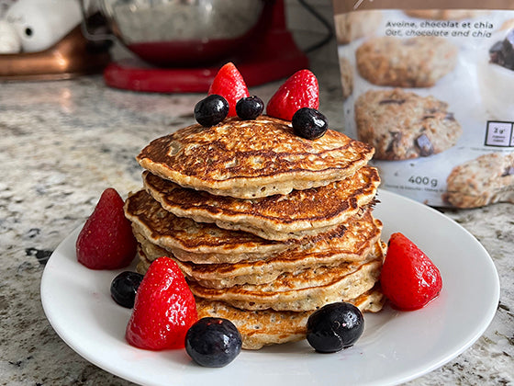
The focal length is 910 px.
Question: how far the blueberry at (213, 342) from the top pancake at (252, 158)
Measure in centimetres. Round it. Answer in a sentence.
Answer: It comes to 8 cm.

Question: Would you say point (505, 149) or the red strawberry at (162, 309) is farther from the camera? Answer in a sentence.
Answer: Point (505, 149) sits farther back.

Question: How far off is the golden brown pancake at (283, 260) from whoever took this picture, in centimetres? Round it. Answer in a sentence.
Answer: It's about 35 cm away.

